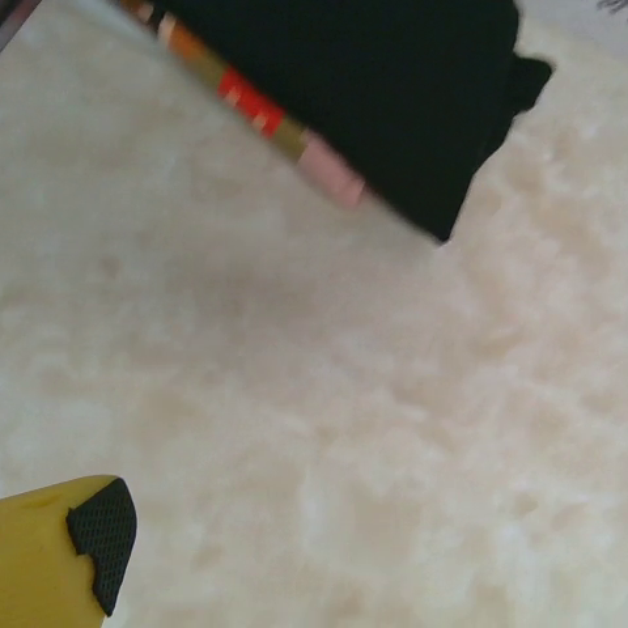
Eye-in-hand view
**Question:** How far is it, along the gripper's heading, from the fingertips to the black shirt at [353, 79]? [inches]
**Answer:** 10.4 in

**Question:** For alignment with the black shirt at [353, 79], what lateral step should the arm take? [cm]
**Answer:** left by 2.0 cm

